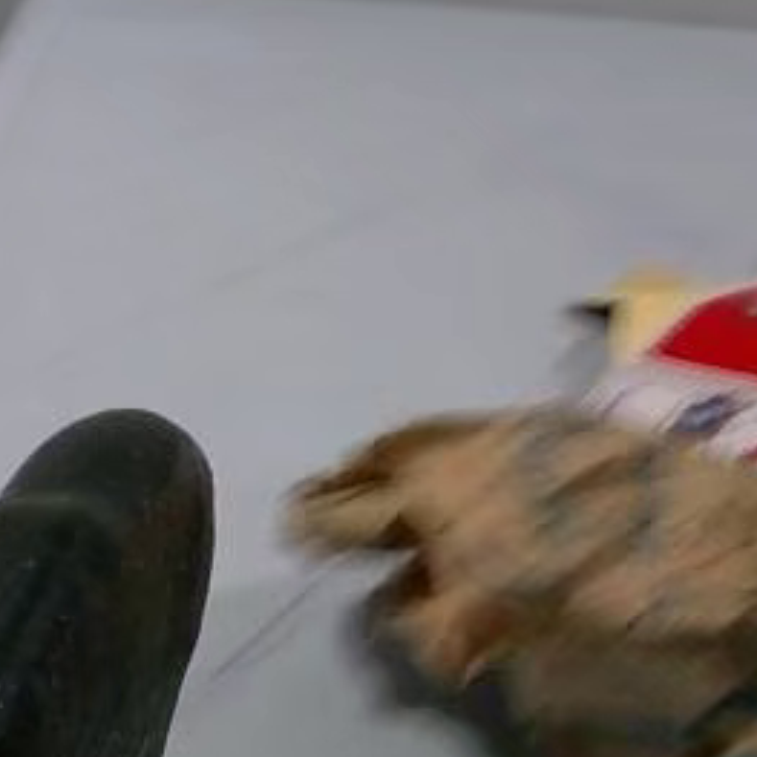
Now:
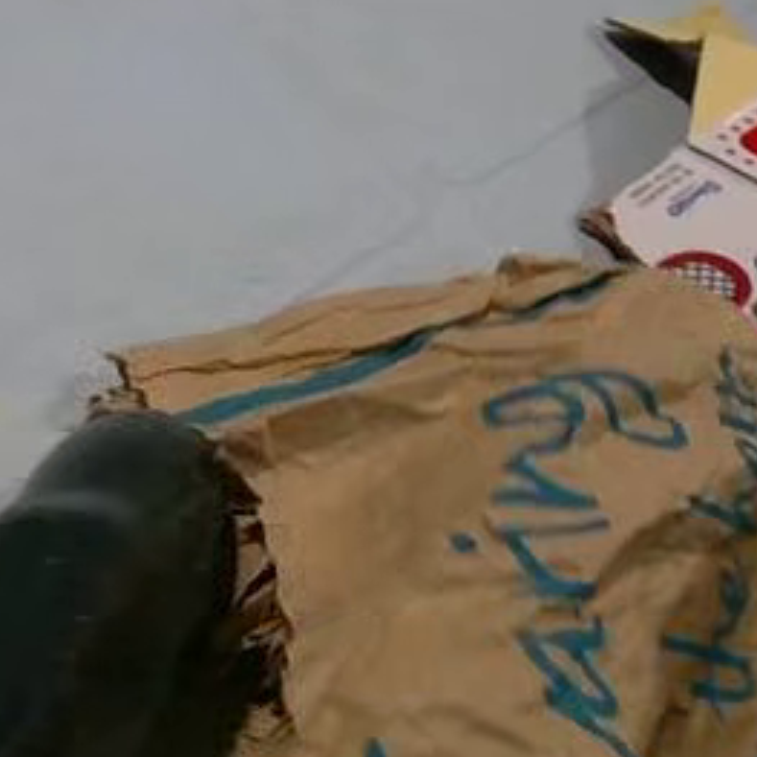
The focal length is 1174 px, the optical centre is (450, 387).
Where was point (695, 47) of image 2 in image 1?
[616, 306]
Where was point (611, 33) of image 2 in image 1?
[567, 309]
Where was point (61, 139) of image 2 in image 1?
[241, 471]
